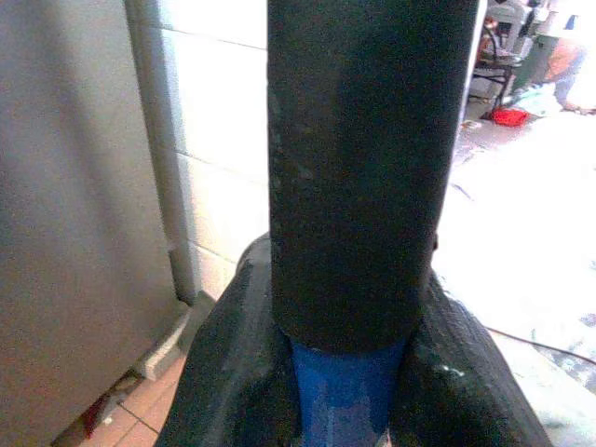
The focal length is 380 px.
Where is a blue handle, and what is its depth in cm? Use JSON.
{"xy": [344, 392], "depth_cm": 6.4}
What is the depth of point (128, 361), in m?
0.809
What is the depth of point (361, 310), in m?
0.057
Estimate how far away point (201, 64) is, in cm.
63.5
